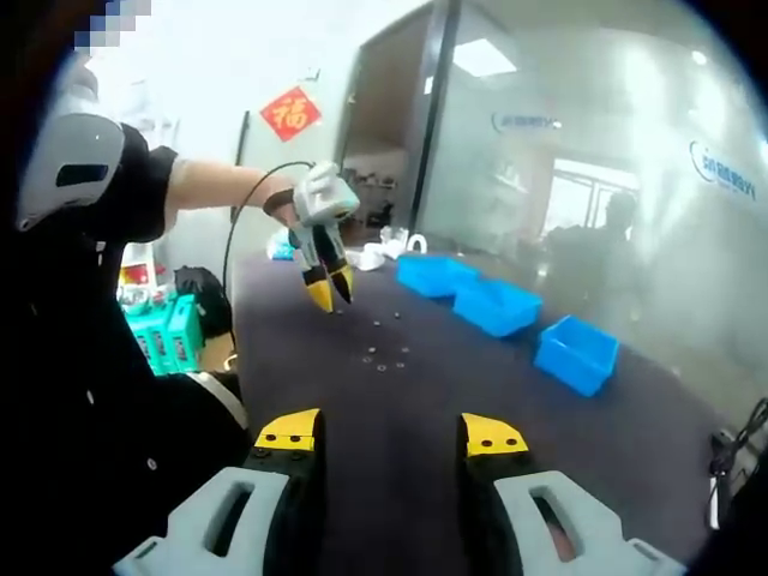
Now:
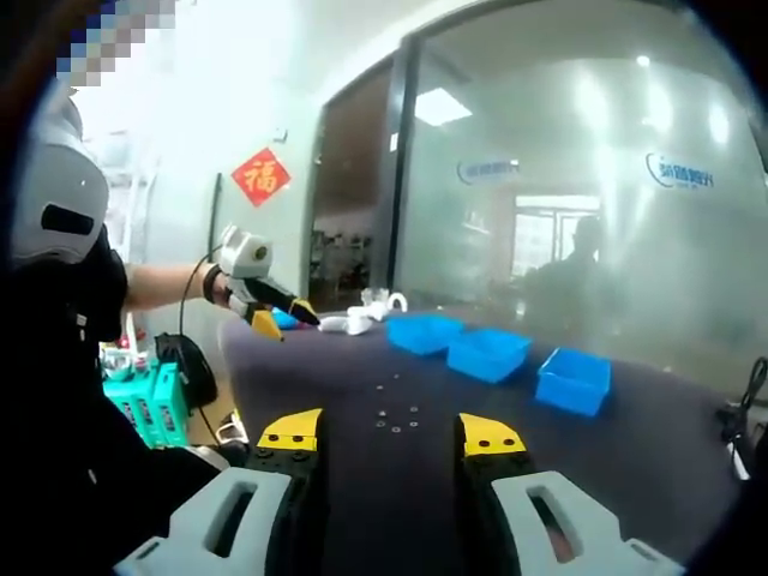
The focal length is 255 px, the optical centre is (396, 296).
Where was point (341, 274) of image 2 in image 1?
[369, 212]
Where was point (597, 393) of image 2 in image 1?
[598, 372]
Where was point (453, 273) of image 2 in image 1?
[477, 222]
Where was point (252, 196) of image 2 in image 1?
[280, 132]
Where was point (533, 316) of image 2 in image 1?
[554, 280]
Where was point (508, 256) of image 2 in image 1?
[540, 218]
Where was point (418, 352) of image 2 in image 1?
[425, 293]
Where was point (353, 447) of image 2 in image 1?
[335, 379]
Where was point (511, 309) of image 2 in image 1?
[534, 268]
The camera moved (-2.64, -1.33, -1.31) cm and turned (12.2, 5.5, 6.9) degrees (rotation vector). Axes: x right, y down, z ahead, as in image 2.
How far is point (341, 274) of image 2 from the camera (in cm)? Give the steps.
Same point in image 1: (369, 212)
Lens distortion: small
Corrected for the turn = (369, 212) rotated by (-12.2, -5.5, -6.9) degrees = (339, 273)
Shift in x = 339 - 341 = -2 px, too small to triangulate
Depth by eye ~ 157.8 cm
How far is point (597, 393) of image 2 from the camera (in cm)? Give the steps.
Same point in image 1: (598, 372)
Lens distortion: too large to triangulate
Depth by eye ~ 25.3 cm
